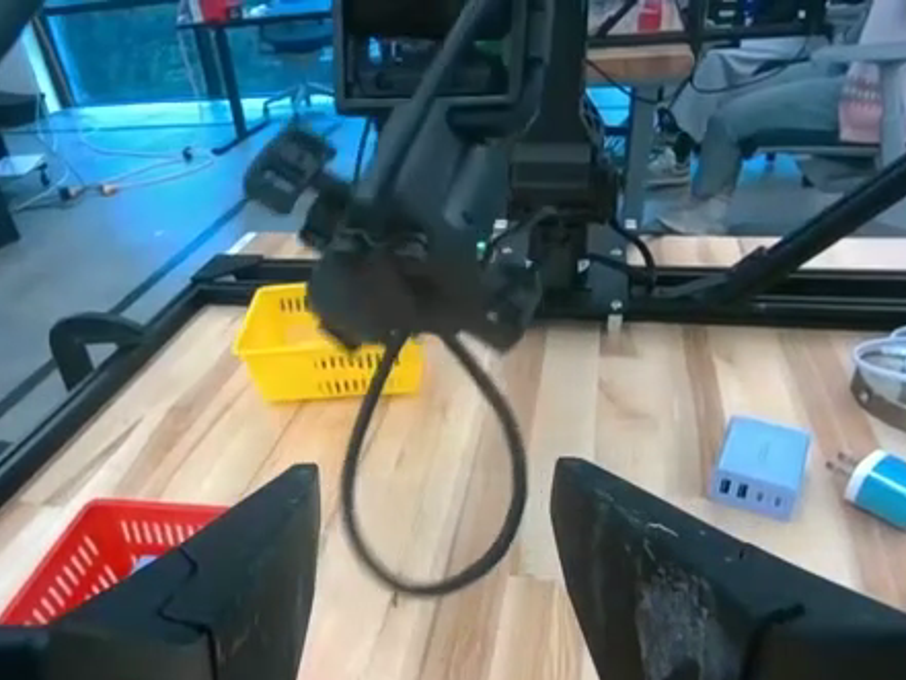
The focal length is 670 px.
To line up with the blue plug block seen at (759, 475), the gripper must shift right.
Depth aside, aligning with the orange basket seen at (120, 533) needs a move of one hundred sixty-three millimetres to the left and one hundred sixty-one millimetres down.
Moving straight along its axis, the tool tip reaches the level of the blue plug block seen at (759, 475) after two hundred forty-four millimetres.
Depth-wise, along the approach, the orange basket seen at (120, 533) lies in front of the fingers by two hundred thirty-three millimetres.
